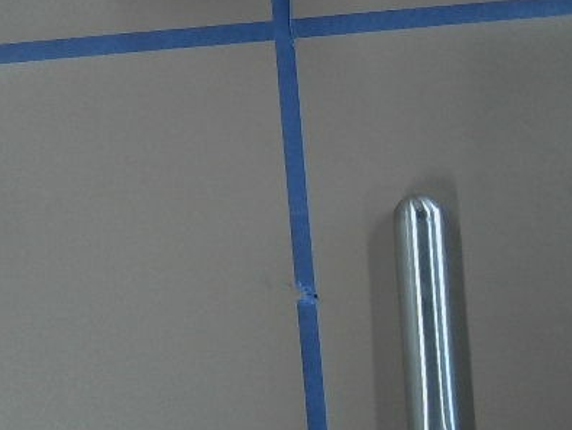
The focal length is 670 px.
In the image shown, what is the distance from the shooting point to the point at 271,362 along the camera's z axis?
34.8 centimetres

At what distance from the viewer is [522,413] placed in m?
0.350

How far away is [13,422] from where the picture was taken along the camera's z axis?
1.137ft

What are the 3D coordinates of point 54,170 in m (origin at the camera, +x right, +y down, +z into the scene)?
(-0.119, -0.023, 0.345)

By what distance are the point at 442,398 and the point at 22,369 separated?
0.707 feet

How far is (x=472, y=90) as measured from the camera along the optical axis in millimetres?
347

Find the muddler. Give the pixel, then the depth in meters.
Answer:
(432,382), 0.337 meters

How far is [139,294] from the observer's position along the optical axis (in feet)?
1.137

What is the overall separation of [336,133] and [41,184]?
154 millimetres

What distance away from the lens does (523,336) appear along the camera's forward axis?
35.0 cm

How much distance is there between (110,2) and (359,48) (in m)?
0.129

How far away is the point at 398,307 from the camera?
13.55 inches

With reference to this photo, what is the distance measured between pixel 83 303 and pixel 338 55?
183mm

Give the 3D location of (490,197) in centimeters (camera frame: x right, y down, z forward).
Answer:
(10.5, -0.9, 34.8)

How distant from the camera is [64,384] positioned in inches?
13.65
